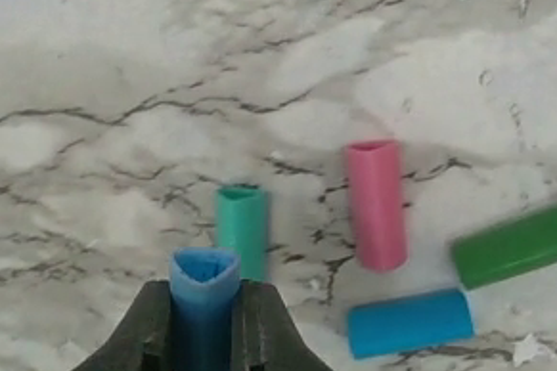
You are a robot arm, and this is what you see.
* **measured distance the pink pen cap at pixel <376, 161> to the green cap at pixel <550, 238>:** 4.4 centimeters.
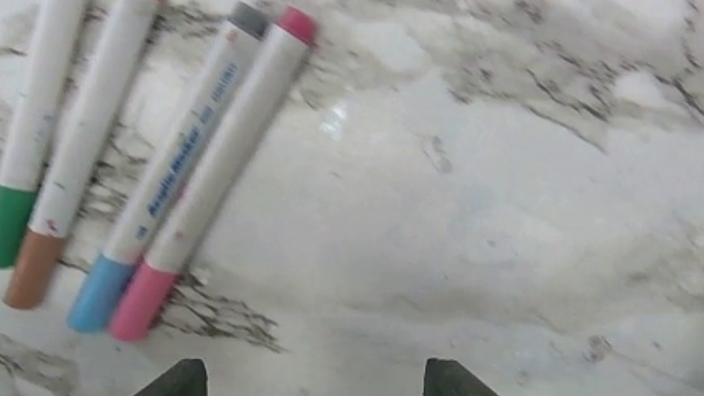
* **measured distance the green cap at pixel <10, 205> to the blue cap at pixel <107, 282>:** 4.2 centimeters.
